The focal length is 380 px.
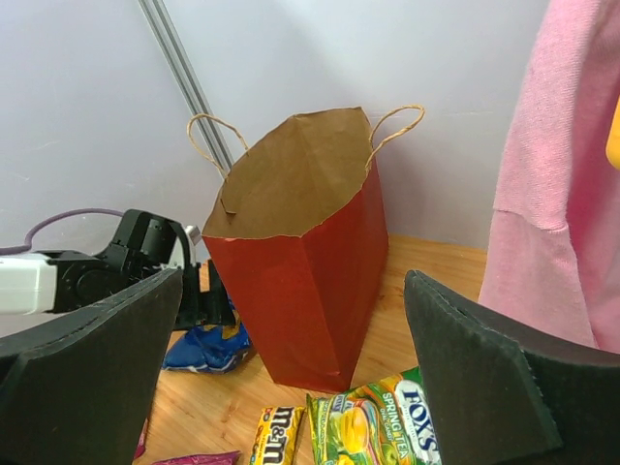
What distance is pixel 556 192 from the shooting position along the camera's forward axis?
130mm

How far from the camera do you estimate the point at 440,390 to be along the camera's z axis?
111mm

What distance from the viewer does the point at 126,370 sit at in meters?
0.106

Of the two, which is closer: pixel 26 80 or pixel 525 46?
pixel 525 46

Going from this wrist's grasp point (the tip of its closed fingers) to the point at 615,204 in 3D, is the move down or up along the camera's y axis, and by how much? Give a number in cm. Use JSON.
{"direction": "up", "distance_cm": 3.0}

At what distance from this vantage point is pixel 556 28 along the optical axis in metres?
0.120

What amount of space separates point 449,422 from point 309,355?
0.360 meters

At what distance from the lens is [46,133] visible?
0.628m

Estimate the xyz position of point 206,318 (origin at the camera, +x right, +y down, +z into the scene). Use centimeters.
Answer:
(-14.7, 12.9, 55.0)

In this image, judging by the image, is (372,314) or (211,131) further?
(211,131)

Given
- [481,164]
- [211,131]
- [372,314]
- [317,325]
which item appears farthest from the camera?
[211,131]

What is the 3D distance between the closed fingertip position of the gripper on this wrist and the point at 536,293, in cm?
11.2

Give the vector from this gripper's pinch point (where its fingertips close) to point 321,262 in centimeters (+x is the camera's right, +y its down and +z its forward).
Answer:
(2.0, 1.1, 21.7)

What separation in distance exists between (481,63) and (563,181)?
0.395 meters

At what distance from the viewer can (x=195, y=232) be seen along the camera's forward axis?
1.960ft

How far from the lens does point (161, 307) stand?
131 millimetres

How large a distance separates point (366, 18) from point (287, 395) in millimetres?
524

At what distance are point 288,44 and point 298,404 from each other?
0.542 m

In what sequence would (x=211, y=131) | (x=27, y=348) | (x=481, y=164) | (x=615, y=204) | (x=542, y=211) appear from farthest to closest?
(x=211, y=131), (x=481, y=164), (x=615, y=204), (x=542, y=211), (x=27, y=348)

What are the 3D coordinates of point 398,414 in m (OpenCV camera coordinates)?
(0.104, 0.209, 0.425)

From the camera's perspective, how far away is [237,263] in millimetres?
385

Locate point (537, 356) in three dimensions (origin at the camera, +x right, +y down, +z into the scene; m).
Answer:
(0.042, 0.023, 0.067)

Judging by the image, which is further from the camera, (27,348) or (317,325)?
(317,325)

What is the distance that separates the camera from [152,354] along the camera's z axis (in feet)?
0.406

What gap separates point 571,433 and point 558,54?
0.115 meters

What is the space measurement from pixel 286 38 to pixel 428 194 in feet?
1.119

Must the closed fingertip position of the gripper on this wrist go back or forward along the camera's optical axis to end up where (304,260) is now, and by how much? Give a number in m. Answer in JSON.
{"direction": "forward", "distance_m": 0.203}
